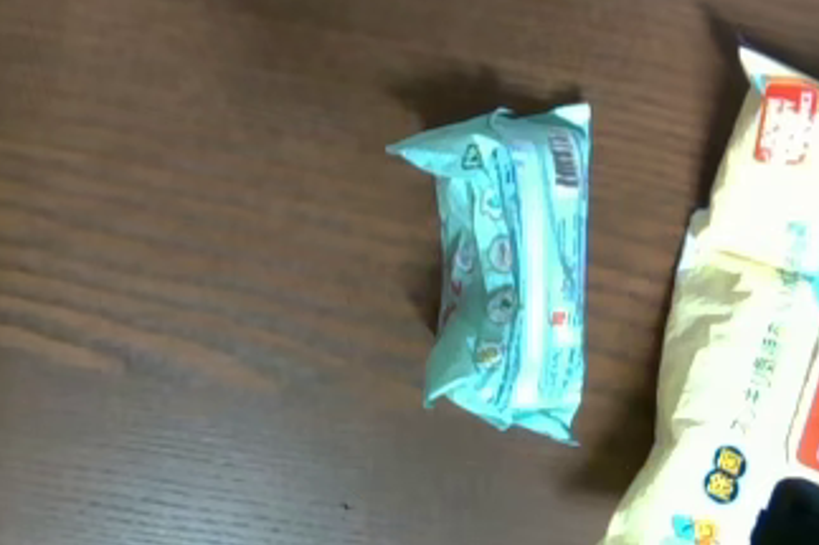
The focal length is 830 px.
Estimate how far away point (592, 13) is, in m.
0.33
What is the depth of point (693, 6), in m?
0.33
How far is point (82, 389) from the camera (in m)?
0.31
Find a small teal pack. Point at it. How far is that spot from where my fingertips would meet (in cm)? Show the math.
Where the fingertips would meet: pixel (343, 528), depth ≈ 9.5 cm
Small teal pack: pixel (505, 160), depth ≈ 28.1 cm
Forward = object depth - fingertip depth = 28.1 - 9.5 = 18.6 cm
Right of the fingertips ≈ 5.3 cm
Down from the fingertips ≈ -6.0 cm
Distance = √(forward² + right² + down²) = √(18.6² + 5.3² + (-6.0)²) = 20.2 cm
